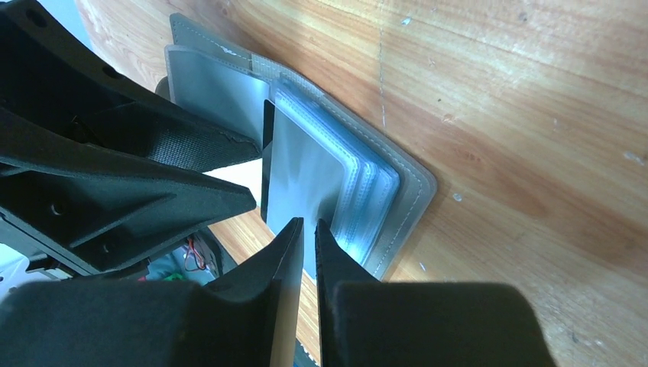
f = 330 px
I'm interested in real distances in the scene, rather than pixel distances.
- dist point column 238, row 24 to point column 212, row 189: 3.3 in
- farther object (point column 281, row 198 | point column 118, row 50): point column 118, row 50
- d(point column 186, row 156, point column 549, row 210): 6.5 in
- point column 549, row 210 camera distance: 3.4 in
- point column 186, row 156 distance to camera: 7.1 in
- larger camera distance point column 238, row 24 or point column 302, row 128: point column 238, row 24
